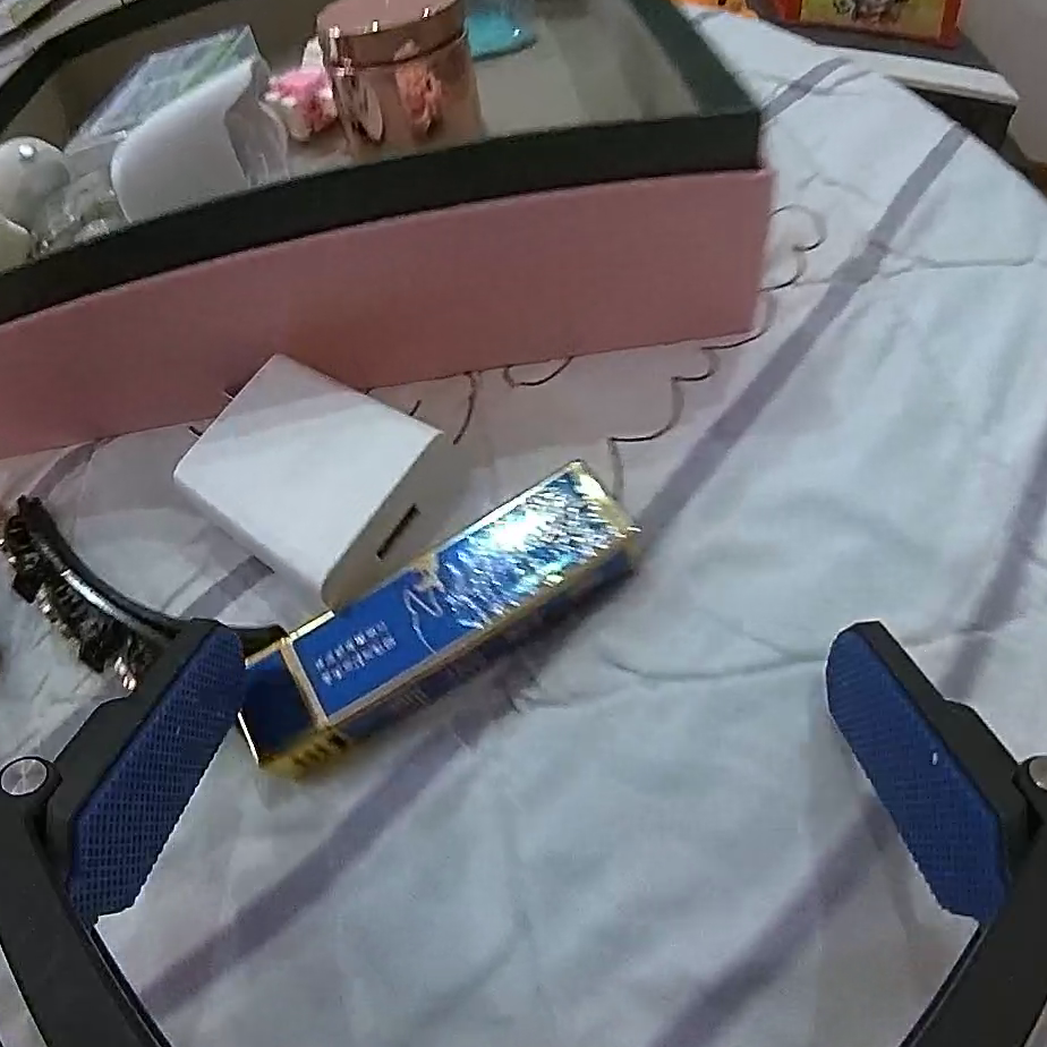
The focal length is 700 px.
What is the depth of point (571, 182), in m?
0.126
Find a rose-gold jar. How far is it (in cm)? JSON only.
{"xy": [396, 45], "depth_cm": 17.4}
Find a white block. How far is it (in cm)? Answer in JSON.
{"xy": [326, 479], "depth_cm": 12.8}
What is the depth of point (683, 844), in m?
0.099
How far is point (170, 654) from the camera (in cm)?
9.2
